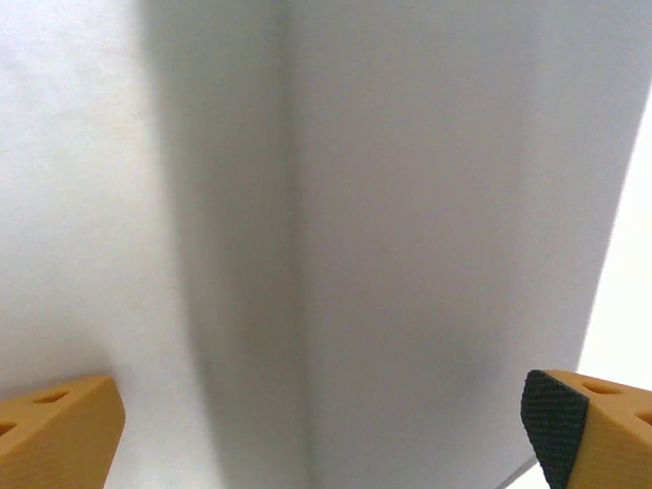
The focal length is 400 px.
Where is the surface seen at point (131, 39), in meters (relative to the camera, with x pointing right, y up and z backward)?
(-0.036, 0.038, -0.073)

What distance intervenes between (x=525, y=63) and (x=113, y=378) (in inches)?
5.93

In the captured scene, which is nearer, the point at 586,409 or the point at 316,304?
the point at 586,409

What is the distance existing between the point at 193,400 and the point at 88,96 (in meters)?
0.076

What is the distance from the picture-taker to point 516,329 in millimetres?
183

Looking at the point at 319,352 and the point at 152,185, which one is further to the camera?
the point at 319,352

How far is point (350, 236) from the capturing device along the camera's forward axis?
0.377 feet

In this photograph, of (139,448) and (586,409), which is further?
(139,448)

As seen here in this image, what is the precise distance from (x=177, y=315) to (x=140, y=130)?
43 mm

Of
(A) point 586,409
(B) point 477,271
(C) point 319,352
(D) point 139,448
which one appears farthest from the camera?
(B) point 477,271

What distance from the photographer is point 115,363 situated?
0.302 feet

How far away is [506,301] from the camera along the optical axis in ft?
0.557

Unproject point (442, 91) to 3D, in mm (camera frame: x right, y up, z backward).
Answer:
(33, 44, -115)

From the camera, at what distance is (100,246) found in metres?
0.082

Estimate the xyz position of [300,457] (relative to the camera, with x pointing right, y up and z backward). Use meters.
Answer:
(-0.009, -0.072, -0.135)

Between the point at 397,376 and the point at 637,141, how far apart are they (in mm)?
159

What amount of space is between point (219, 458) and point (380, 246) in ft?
0.257

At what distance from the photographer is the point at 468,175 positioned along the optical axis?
5.20 inches

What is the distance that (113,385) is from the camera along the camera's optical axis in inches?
3.49

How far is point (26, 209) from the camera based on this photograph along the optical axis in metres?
0.074

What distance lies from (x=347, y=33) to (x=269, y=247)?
0.180 ft

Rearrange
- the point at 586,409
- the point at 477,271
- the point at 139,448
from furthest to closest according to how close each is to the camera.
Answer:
the point at 477,271
the point at 139,448
the point at 586,409

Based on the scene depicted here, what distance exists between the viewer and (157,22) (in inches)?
2.93
